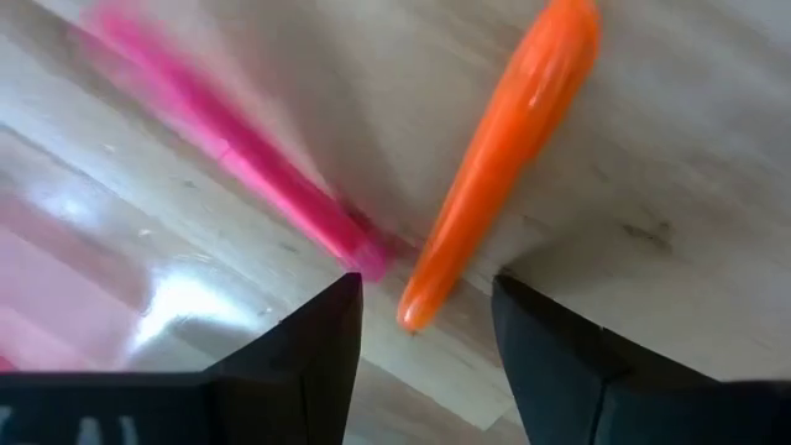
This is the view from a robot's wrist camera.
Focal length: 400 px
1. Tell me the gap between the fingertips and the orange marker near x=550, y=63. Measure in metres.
0.063 metres
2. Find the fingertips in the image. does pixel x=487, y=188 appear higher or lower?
higher
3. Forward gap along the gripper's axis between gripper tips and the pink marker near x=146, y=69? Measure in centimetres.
2.1 centimetres
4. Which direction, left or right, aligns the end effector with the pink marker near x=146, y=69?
left
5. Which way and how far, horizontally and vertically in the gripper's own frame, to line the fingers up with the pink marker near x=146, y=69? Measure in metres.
0.080 metres to the left; 0.059 metres up
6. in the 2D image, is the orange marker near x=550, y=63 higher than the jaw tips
yes
